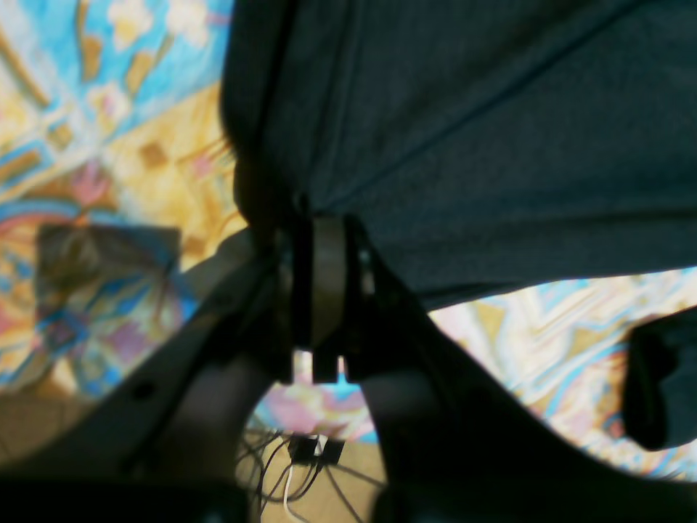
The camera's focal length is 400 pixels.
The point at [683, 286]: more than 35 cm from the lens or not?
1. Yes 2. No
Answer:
2.
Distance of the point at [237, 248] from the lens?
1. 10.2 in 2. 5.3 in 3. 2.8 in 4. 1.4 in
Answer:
2.
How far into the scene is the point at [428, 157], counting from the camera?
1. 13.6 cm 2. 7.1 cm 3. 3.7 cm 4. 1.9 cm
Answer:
1.
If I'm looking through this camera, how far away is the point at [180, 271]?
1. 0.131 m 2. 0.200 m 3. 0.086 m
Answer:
1.
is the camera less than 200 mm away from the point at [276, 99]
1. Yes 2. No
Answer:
1.
